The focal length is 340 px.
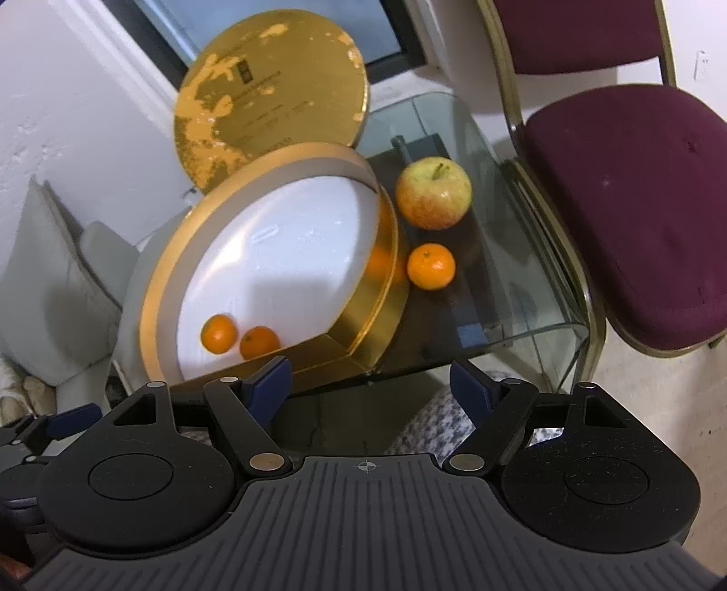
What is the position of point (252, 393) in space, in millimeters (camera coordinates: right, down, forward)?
(-38, 32, 101)

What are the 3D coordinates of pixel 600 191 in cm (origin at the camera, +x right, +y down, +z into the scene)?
(25.7, -11.3, 30.5)

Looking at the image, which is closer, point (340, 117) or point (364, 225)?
point (364, 225)

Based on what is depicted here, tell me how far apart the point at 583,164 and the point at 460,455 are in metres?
0.40

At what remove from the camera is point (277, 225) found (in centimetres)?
44.9

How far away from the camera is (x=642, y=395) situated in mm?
517

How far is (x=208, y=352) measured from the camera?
382 mm

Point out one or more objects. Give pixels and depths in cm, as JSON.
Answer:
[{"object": "tangerine", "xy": [430, 266], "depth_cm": 31.0}]

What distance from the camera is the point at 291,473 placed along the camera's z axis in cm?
5.6

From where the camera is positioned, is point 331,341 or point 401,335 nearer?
point 331,341

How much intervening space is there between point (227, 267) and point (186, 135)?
293 mm

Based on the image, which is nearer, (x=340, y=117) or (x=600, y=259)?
(x=600, y=259)

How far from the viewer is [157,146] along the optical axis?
55.4cm

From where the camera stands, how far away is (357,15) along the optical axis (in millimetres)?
471

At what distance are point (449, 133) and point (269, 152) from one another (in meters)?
0.28

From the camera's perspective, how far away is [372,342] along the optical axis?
0.30 metres

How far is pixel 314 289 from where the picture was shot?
36.5cm

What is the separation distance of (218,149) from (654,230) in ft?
2.10
